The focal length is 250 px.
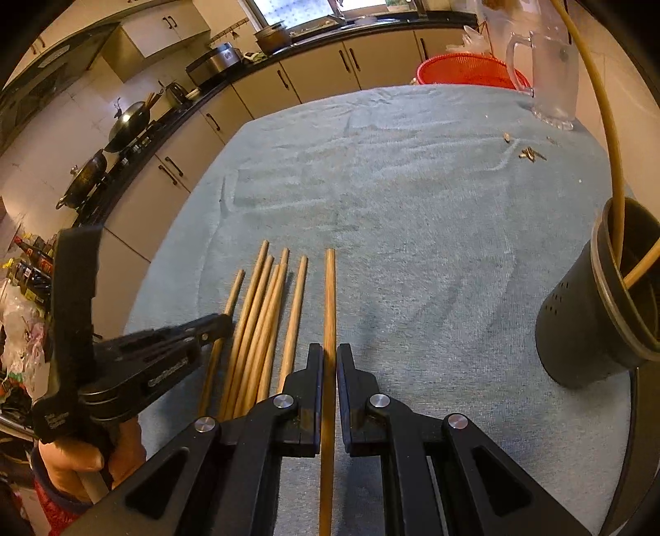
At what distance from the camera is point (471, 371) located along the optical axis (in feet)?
0.444

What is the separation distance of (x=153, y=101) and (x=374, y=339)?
1.405m

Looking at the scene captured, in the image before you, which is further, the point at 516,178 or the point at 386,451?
the point at 516,178

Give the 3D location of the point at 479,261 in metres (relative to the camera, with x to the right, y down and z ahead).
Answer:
(0.117, -0.018, 0.166)

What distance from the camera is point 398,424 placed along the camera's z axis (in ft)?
0.221

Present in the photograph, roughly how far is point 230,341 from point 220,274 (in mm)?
81

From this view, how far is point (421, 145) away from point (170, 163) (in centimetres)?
109.3

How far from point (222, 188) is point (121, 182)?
2.537 feet

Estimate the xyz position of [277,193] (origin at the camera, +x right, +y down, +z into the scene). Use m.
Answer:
(-0.056, -0.110, 0.287)

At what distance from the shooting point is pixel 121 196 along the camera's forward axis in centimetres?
68.9

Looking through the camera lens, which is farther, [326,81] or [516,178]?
[326,81]

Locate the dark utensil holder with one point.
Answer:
[585, 321]

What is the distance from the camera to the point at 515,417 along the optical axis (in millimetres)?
109

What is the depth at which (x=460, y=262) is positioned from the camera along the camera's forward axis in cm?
17.2

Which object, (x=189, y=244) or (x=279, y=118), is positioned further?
(x=279, y=118)

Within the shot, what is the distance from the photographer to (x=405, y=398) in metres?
0.143

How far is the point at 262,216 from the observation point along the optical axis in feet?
0.906

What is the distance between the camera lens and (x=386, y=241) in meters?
0.203
